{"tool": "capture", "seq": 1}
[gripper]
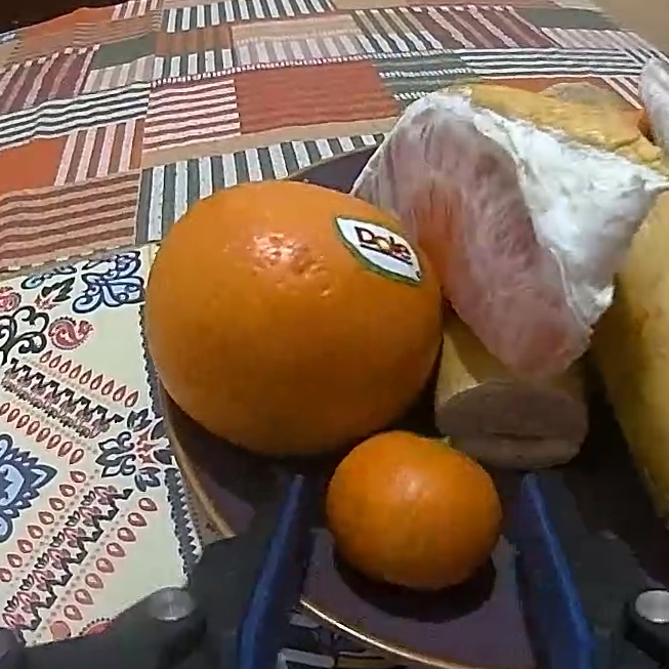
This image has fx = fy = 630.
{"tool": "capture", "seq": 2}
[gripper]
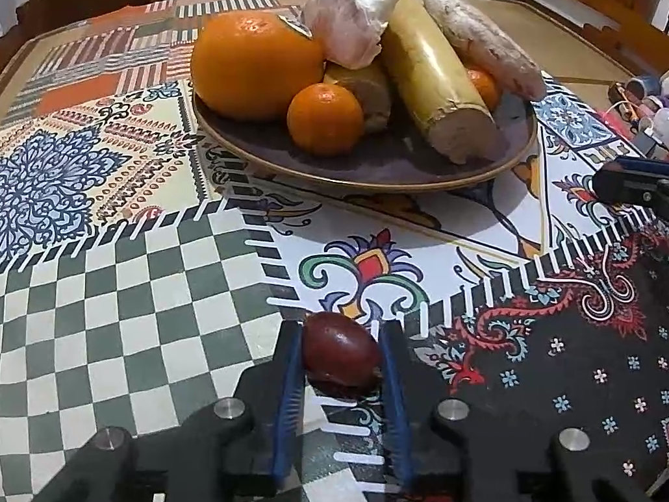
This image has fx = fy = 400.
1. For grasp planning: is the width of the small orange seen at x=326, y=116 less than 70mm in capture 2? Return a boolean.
True
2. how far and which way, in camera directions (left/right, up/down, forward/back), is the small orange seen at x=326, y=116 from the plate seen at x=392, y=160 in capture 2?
30mm left, 15mm up, 22mm back.
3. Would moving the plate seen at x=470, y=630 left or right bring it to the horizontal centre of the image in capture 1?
Left.
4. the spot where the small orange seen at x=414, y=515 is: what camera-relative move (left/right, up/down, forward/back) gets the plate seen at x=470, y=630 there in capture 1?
11mm left, 27mm up, 10mm back.
